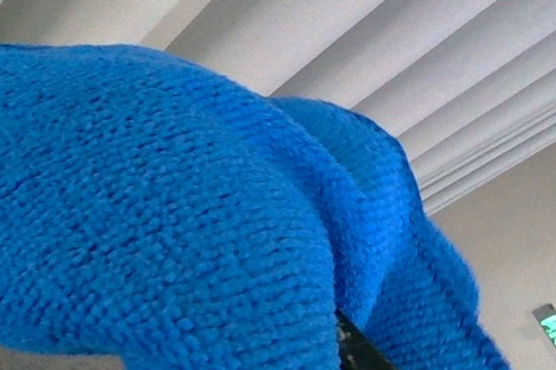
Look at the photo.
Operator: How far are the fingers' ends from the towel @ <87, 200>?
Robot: Looks like 1.7in.
